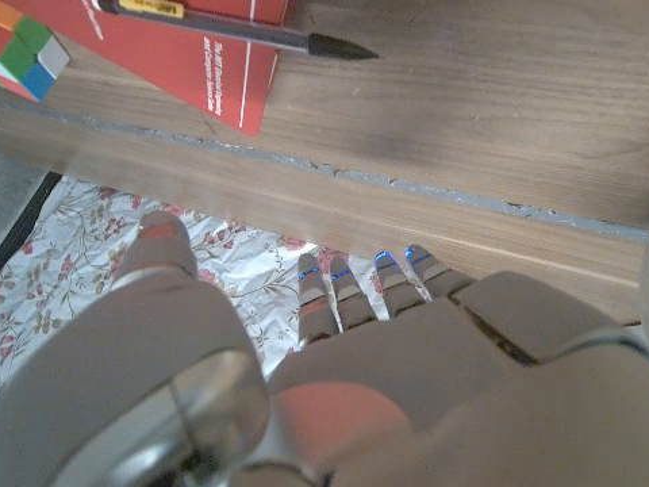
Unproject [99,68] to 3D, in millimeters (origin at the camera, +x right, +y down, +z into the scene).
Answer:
(-206, -149, 307)

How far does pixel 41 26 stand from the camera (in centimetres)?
27.3

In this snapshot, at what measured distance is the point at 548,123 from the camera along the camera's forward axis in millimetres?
172

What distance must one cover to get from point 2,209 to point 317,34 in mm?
1019

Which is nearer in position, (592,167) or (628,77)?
(628,77)

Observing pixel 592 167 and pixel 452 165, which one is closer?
pixel 592 167

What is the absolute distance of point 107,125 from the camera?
0.421m

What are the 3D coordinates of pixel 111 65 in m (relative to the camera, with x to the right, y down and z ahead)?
(-0.189, -0.146, 0.296)

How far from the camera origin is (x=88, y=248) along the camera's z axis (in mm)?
722

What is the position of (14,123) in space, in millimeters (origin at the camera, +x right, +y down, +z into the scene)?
(-506, -180, 559)

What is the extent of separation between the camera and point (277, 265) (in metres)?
0.589

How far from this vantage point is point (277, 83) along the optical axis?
0.232 metres

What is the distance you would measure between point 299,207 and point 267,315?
21.4cm

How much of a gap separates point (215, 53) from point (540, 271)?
0.385m

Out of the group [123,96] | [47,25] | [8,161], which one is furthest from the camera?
[8,161]

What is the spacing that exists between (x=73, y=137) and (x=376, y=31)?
0.543m

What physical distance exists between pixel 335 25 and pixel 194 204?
1.719ft

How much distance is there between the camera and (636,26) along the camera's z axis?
4.63 inches

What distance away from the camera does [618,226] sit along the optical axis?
226 mm

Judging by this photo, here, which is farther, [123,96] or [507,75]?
[123,96]

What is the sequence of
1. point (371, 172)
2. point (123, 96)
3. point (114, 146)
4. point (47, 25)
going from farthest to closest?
1. point (114, 146)
2. point (123, 96)
3. point (371, 172)
4. point (47, 25)

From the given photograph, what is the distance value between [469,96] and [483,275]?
1.009 feet

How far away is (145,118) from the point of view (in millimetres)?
364
